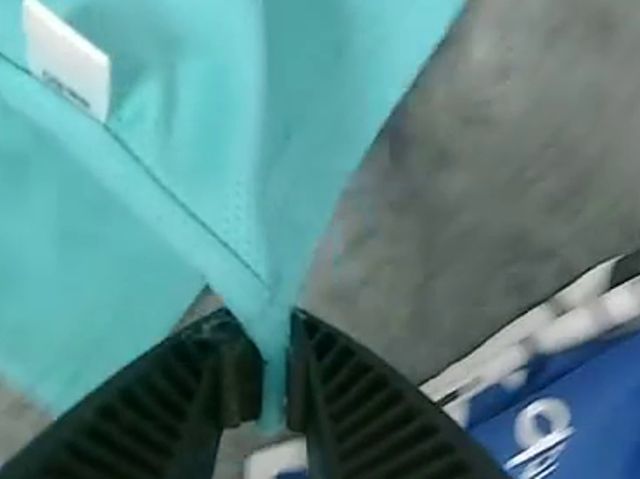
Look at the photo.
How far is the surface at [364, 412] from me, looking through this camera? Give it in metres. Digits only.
0.105
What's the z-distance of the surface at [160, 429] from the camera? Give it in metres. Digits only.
0.101
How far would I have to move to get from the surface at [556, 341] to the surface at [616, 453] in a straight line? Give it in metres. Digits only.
0.034
